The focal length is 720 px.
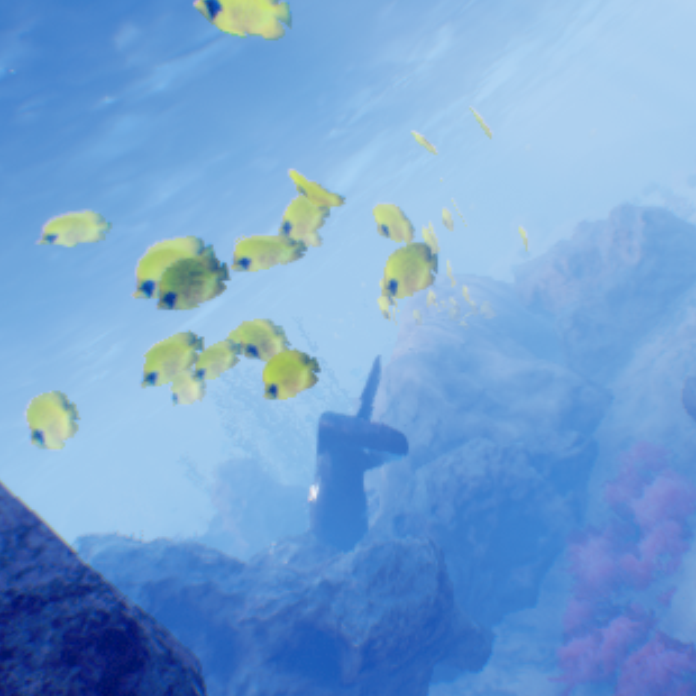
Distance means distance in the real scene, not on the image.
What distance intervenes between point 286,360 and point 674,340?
1454 centimetres

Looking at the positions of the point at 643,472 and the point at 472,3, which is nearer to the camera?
the point at 643,472

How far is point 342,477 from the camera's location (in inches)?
597

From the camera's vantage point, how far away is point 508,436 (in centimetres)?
1798

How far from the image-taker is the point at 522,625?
49.0ft

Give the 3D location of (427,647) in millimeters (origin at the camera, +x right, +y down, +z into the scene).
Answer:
(1355, 4945, 11882)

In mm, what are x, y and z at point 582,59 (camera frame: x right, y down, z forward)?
(18694, -22849, 55503)

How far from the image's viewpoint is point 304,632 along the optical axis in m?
11.6

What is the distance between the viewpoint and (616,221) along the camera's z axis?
2006 cm

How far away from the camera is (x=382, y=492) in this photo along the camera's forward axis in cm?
1868

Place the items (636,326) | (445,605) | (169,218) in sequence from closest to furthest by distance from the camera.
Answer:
(445,605), (636,326), (169,218)

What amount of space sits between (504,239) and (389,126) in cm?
2947

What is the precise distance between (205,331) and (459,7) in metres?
31.6

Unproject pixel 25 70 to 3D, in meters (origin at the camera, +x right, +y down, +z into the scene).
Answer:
(-5.99, -5.22, 13.80)

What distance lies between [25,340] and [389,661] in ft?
70.2

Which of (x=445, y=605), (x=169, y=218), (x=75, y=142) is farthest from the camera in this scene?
(x=169, y=218)

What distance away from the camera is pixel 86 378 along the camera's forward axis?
40.3 metres

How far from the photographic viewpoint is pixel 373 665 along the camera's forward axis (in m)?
11.3

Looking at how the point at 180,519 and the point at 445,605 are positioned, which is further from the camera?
the point at 180,519

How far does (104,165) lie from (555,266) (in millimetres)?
13391

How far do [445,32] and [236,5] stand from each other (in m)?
25.8

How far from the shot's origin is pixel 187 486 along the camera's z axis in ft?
222

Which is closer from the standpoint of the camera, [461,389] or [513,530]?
[513,530]
